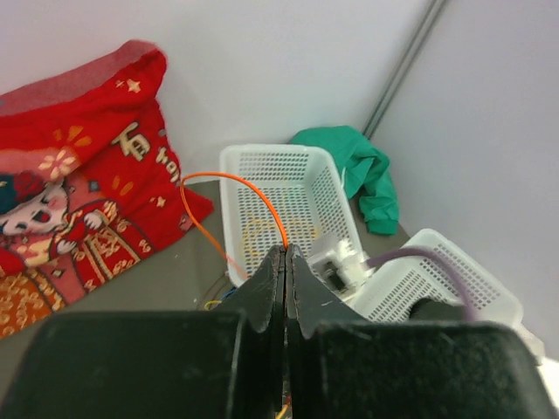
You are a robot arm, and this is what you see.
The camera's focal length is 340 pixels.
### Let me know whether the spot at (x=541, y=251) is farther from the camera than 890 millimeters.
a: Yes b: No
b

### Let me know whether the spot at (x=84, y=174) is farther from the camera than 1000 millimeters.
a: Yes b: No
b

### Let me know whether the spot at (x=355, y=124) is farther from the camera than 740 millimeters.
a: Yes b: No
a

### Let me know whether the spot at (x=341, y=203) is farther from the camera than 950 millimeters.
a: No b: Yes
a

